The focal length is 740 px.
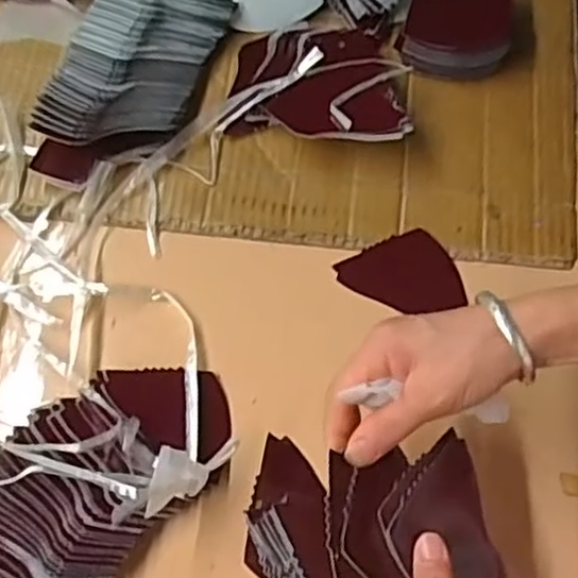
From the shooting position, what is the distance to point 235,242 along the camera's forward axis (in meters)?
0.560

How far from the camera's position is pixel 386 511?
41.2 centimetres

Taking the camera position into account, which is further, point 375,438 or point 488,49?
point 488,49

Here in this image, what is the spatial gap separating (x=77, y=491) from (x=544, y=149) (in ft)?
1.428

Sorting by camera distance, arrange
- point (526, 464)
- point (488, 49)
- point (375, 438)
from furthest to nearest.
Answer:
point (488, 49) → point (526, 464) → point (375, 438)

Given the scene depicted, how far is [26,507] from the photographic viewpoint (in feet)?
1.481

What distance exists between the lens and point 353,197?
568mm

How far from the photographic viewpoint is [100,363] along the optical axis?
540mm

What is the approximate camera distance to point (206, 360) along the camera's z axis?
524mm

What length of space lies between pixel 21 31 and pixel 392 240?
14.11 inches

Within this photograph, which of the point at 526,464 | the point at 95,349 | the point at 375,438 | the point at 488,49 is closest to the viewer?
the point at 375,438

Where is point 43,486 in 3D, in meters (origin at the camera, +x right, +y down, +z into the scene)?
(-0.153, 0.123, 0.458)

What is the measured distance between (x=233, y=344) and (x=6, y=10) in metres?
0.357

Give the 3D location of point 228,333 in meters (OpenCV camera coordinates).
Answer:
(-0.043, 0.032, 0.535)

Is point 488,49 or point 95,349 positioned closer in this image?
point 95,349

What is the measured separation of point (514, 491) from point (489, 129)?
0.284 metres

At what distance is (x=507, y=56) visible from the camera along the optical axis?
2.007 feet

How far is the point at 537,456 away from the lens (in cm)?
49.1

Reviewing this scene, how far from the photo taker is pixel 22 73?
23.91 inches

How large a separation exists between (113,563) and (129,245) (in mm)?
230

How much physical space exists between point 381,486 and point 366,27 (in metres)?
0.387

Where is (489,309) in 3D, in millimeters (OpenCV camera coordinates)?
(108, 11, 397)

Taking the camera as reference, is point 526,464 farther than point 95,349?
No
